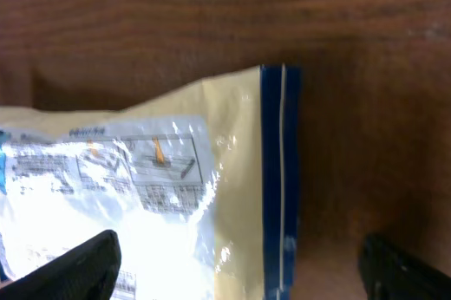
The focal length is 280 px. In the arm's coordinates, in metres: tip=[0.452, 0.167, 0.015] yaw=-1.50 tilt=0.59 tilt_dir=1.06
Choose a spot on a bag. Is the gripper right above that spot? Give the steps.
Bag: pixel (169, 171)
Going straight down, the gripper lands at: (240, 245)
Offset right in the picture ≈ -0.027 m
Offset up in the picture ≈ 0.023 m
Picture right, in the arm's axes = (cos(yaw), sin(yaw)) = (cos(-1.50), sin(-1.50)) = (0.071, -0.997)
Picture up, in the arm's axes = (-sin(yaw), cos(yaw)) = (0.997, 0.071)
Move = offset right × picture right + offset up × picture up = -0.027 × (0.071, -0.997) + 0.023 × (0.997, 0.071) = (0.021, 0.029) m
Goal = tip + move = (0.452, 0.167) + (0.021, 0.029) = (0.473, 0.196) m
Distance to move = √(0.021² + 0.029²) = 0.036 m
Lined up (within 0.02 m)? 0.036 ≥ 0.02, so no
